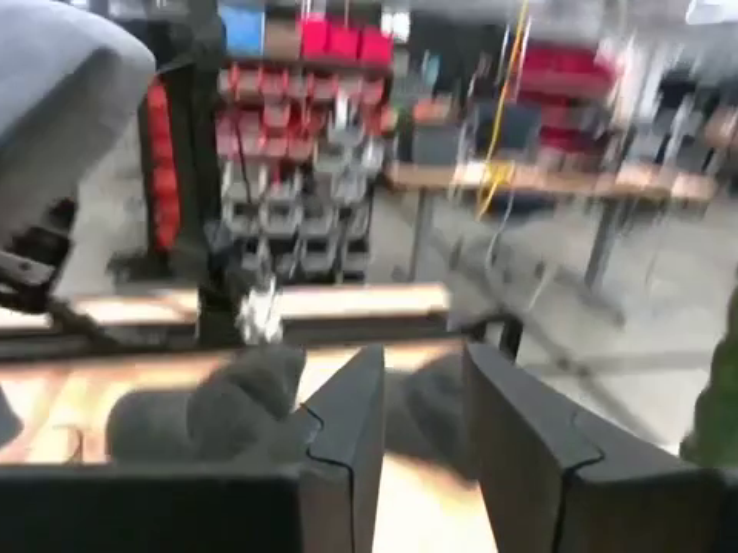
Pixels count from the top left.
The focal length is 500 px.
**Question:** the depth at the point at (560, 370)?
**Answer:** 2.30 m

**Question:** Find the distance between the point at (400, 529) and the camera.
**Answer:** 0.43 m

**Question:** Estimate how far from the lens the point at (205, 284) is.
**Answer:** 0.64 m

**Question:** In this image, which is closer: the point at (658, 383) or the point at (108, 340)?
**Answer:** the point at (108, 340)

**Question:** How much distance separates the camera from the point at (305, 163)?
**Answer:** 2.24 m

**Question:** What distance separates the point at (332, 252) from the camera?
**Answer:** 2.42 m

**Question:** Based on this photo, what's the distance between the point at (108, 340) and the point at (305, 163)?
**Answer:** 1.72 m

